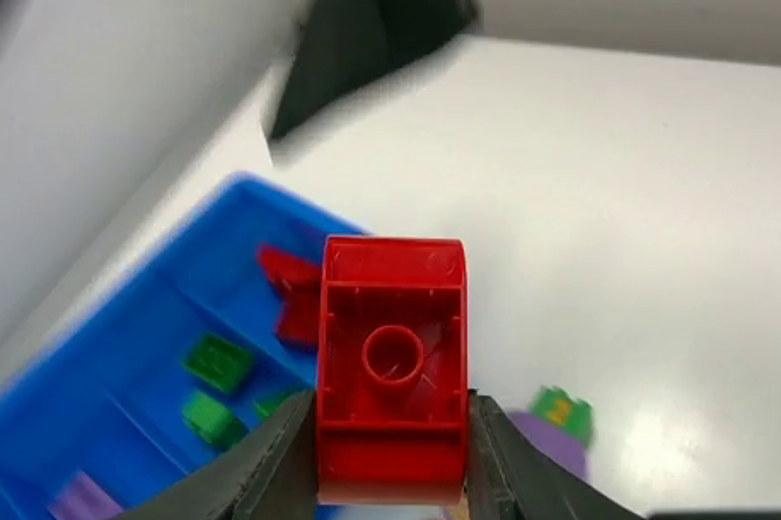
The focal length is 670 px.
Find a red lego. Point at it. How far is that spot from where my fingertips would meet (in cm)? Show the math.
Where the fingertips would meet: pixel (392, 411), depth ≈ 14.9 cm
Red lego: pixel (391, 348), depth ≈ 14.4 cm
Forward = object depth − fingertip depth = 14.4 − 14.9 = -0.5 cm
Right of the fingertips ≈ 0.0 cm
Down from the fingertips ≈ -1.4 cm
Total distance = √(forward² + right² + down²) = √((-0.5)² + 0.0² + (-1.4)²) = 1.5 cm
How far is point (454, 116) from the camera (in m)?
0.586
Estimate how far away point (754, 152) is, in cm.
48.1
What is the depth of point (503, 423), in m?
0.122
